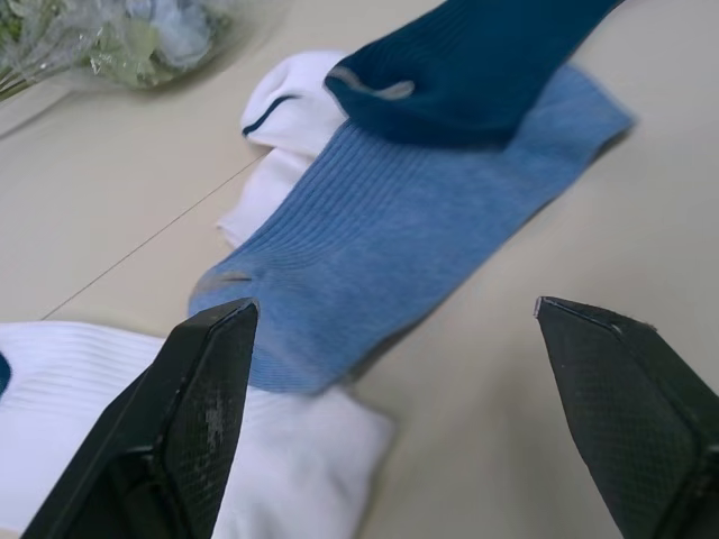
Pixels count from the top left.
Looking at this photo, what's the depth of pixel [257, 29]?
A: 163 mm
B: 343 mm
B
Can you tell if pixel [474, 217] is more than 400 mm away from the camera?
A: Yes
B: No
B
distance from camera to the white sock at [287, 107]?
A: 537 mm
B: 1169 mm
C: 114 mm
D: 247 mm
D
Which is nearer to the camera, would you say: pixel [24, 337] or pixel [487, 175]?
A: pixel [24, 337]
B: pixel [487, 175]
B
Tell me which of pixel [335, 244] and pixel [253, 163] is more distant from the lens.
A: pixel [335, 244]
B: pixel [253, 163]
B
